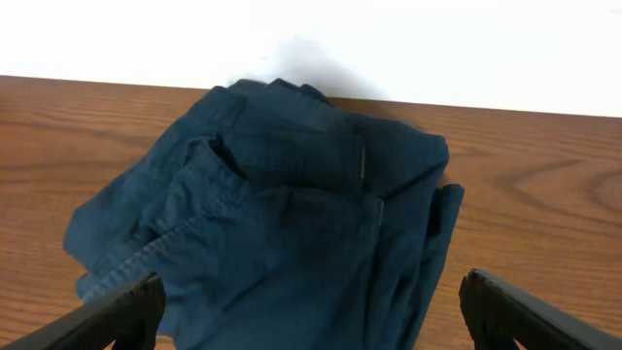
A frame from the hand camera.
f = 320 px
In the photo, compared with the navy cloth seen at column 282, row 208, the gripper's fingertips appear lower.
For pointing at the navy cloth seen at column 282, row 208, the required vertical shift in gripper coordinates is down.
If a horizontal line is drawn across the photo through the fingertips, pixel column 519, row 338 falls below it.
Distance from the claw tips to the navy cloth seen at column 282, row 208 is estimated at 0.197m.
